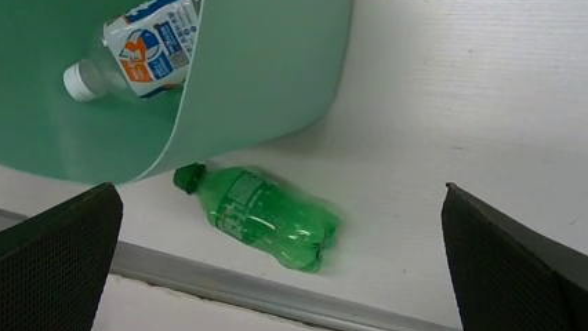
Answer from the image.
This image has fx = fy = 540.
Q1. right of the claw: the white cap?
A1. No

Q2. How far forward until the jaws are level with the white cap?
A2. 20.7 centimetres

